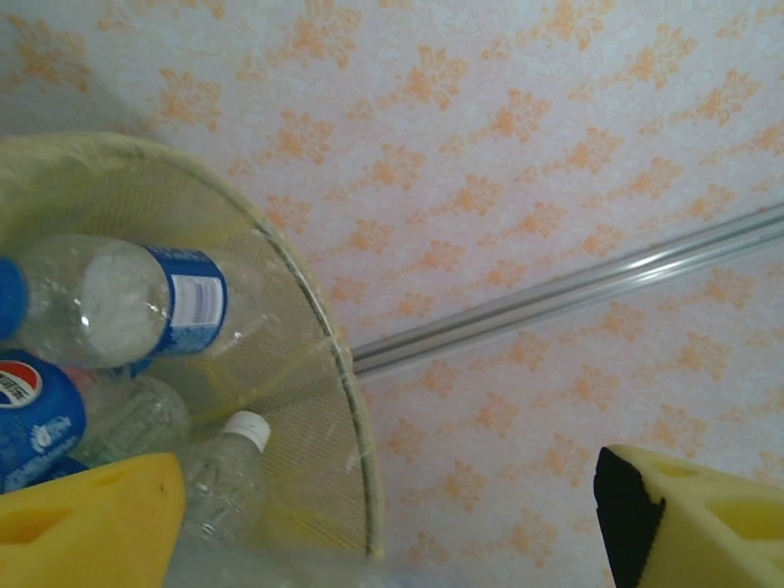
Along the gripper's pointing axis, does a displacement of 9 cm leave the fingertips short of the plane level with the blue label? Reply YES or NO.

YES

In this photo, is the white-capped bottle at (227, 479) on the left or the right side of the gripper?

left

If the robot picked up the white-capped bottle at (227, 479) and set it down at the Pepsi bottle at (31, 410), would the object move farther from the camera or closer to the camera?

closer

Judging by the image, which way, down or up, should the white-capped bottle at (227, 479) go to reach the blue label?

up

